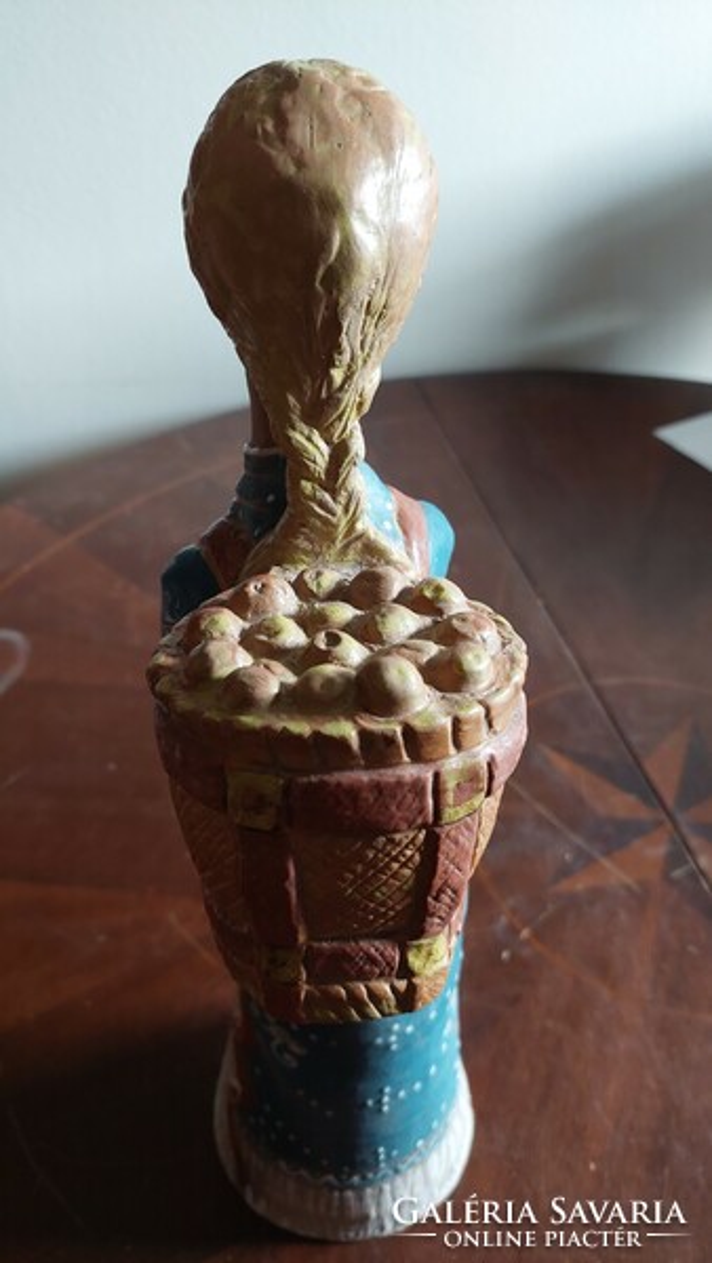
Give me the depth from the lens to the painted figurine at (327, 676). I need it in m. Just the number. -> 0.442
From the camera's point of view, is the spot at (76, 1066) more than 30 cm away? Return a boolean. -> True
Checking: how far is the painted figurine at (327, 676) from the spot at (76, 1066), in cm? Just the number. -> 21.7
